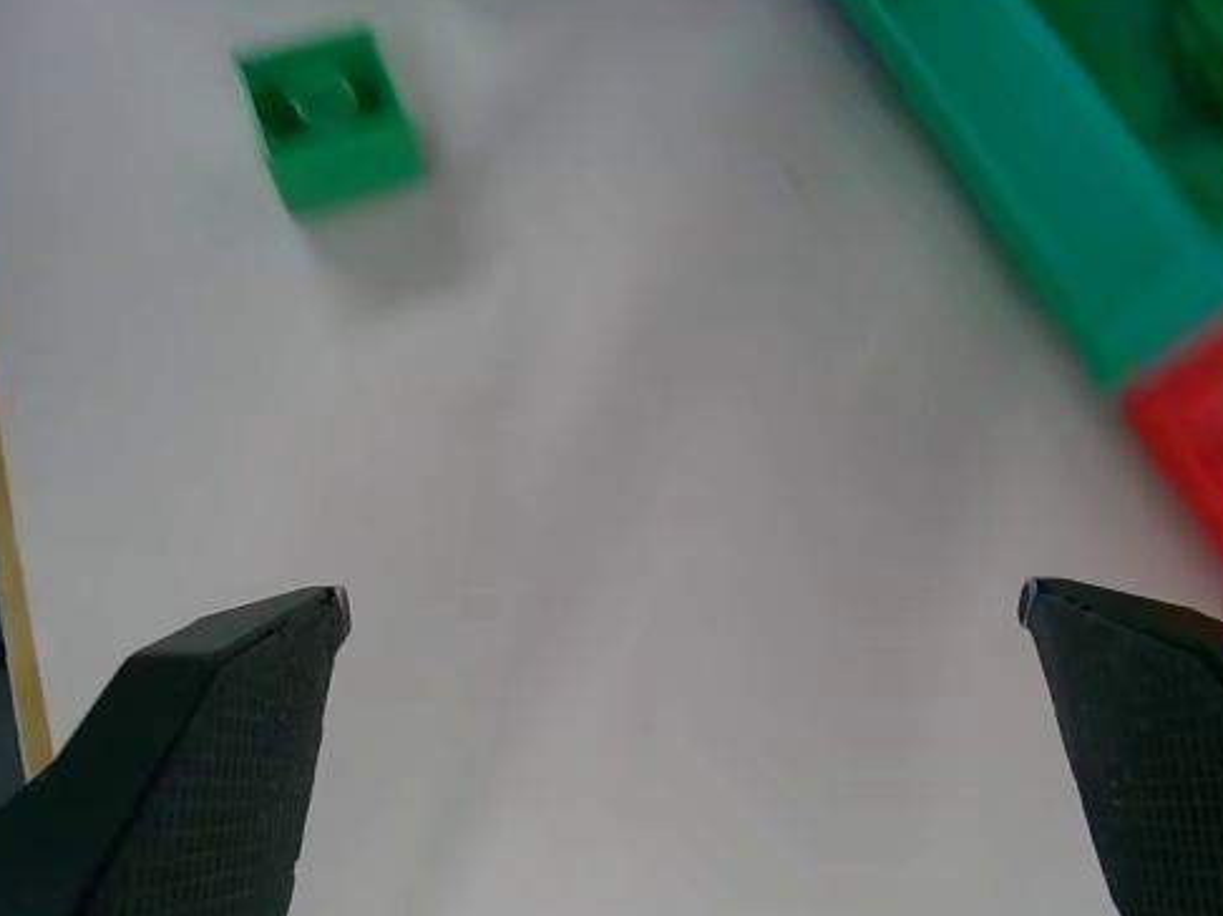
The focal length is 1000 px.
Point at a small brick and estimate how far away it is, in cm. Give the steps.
Pixel: (328, 124)
Edges: (263, 140), (398, 98)
Apparent span = sqrt((398 - 263)^2 + (140 - 98)^2) = 141 px
True span ≈ 3.2 cm
Distance = focal length * true span / apparent span = 1000 * 3.2 / 141 = 22.7 cm
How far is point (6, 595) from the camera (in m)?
0.20
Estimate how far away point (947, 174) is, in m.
0.25
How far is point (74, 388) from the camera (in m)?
0.23
